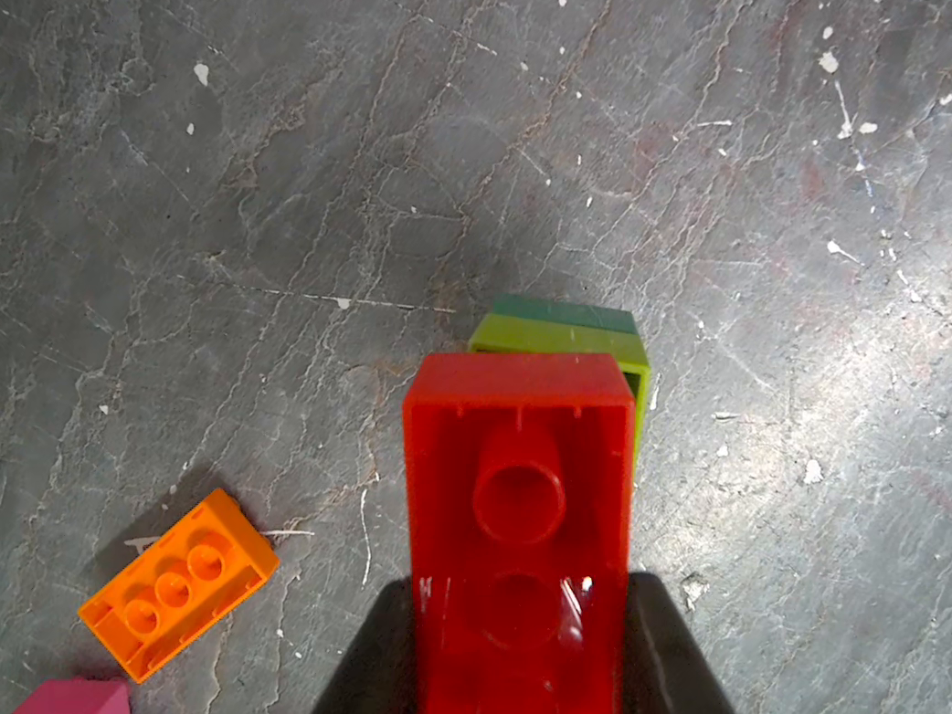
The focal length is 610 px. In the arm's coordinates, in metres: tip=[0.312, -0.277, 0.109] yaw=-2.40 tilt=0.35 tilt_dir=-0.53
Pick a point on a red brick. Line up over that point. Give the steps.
Red brick: pixel (520, 473)
Where the gripper would land: (521, 621)
Offset right in the picture: about 0.002 m
Offset up in the picture: about 0.028 m
Picture right, in the arm's axes = (cos(yaw), sin(yaw)) = (cos(-2.40), sin(-2.40)) = (-0.737, -0.675)
Picture up, in the arm's axes = (-sin(yaw), cos(yaw)) = (0.675, -0.737)
Move = offset right * picture right + offset up * picture up = 0.002 * (-0.737, -0.675) + 0.028 * (0.675, -0.737) = (0.017, -0.022) m
New position = tip + move = (0.312, -0.277) + (0.017, -0.022) = (0.329, -0.299) m
Distance to move = sqrt(0.017^2 + (-0.022)^2) = 0.028 m
Already lined up (within 0.02 m)? 0.028 >= 0.02, so no
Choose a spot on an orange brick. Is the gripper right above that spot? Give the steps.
Orange brick: pixel (177, 582)
Where the gripper would land: (521, 621)
Offset right in the picture: about -0.127 m
Offset up in the picture: about -0.060 m, ignoring height (the point only appears above the landing spot because of the viewpoint)
Picture right, in the arm's axes = (cos(yaw), sin(yaw)) = (cos(-2.40), sin(-2.40)) = (-0.737, -0.675)
Picture up, in the arm's axes = (-sin(yaw), cos(yaw)) = (0.675, -0.737)
Move = offset right * picture right + offset up * picture up = -0.127 * (-0.737, -0.675) + (-0.060) * (0.675, -0.737) = (0.053, 0.130) m
New position = tip + move = (0.312, -0.277) + (0.053, 0.130) = (0.365, -0.147) m
Distance to move = sqrt(0.053^2 + 0.130^2) = 0.140 m
Lined up (within 0.02 m)? 0.140 >= 0.02, so no
